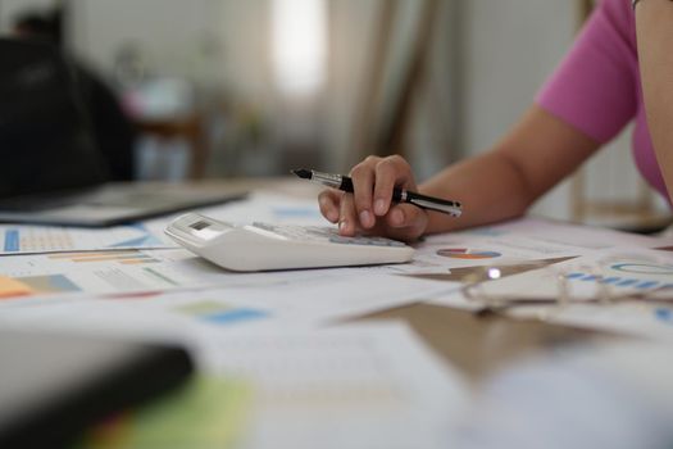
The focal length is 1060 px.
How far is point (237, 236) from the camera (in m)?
0.716
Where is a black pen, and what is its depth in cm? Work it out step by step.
Position in the image: (396, 193)
Edge pixels: (292, 171), (462, 211)
Size in the image = sqrt((462 - 292)^2 + (211 - 171)^2) = 175 px
True size: about 13.7 cm
Depth = focal length * true size / size in the image = 1060 * 13.7 / 175 = 83.0 cm
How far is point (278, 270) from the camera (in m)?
0.731
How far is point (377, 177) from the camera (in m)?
0.829
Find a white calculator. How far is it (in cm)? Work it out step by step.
Position in the image: (281, 244)
Edge pixels: (166, 231), (412, 254)
Size in the image = sqrt((412 - 166)^2 + (254 - 231)^2) = 247 px
True size: about 17.1 cm
Depth = focal length * true size / size in the image = 1060 * 17.1 / 247 = 73.4 cm
